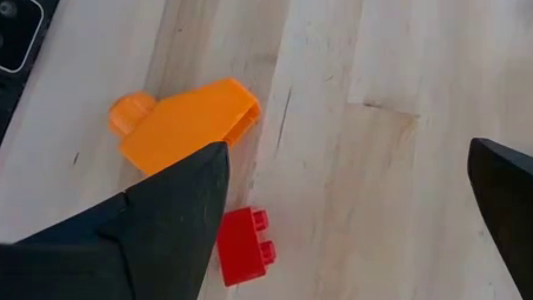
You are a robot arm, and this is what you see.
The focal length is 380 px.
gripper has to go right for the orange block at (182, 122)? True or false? False
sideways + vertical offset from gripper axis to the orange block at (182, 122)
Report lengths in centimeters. Left 8.0 centimeters; down 2.3 centimeters
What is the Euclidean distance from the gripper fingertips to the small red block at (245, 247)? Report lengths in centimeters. 9.7 centimeters
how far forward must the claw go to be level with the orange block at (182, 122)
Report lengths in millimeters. 78 millimeters
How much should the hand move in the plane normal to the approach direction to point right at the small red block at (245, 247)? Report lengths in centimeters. Left 4.6 centimeters; down 7.2 centimeters
